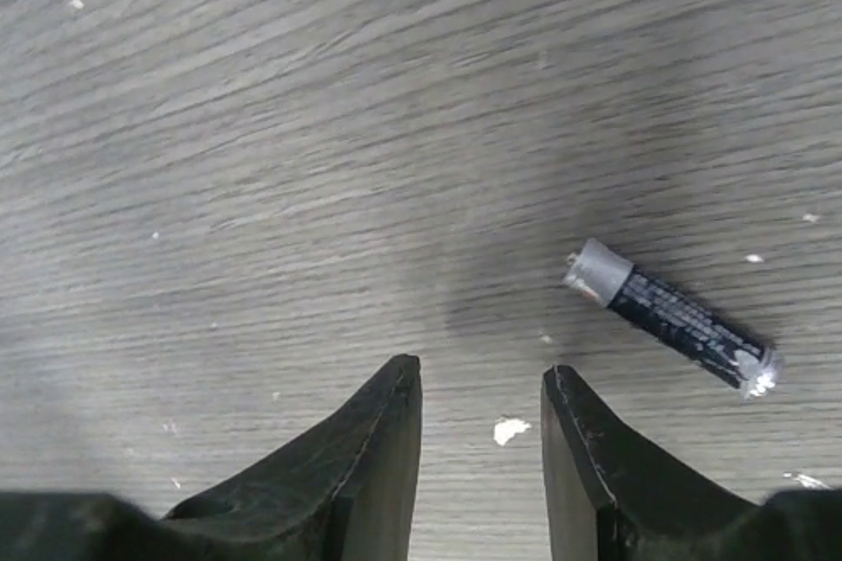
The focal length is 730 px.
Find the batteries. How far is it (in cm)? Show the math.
Pixel: (669, 315)
Endpoints: (571, 254), (774, 380)
Apparent size = sqrt((774 - 571)**2 + (380 - 254)**2) = 239 px
Actual size ~ 4.5 cm
Distance = focal length * actual size / apparent size = 730 * 4.5 / 239 = 13.7 cm
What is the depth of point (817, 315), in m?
0.13
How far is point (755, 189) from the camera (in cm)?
12.5
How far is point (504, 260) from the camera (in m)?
0.15
